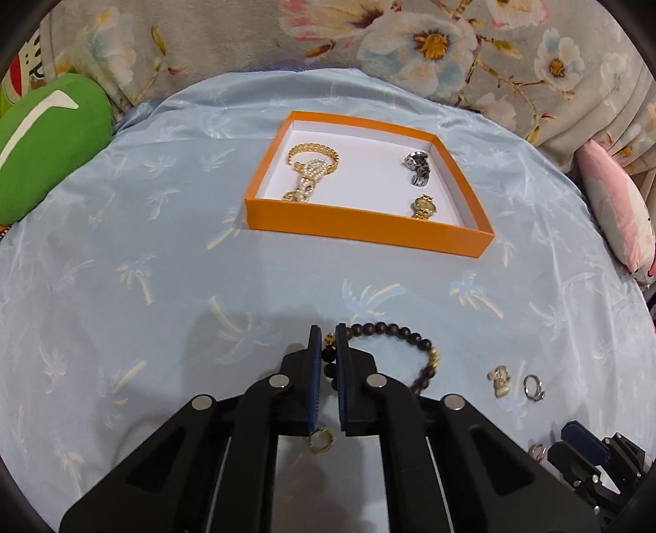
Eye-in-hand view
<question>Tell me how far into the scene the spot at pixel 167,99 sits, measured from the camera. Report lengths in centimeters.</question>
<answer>31.0 centimeters</answer>
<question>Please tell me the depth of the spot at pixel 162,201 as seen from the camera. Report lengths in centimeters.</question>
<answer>20.8 centimeters</answer>
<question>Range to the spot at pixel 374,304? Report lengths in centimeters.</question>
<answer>16.4 centimeters</answer>
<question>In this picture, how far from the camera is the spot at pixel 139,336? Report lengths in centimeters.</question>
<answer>12.6 centimeters</answer>
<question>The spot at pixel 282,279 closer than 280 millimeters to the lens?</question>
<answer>Yes</answer>
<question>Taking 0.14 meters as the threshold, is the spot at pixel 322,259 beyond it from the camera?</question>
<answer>Yes</answer>
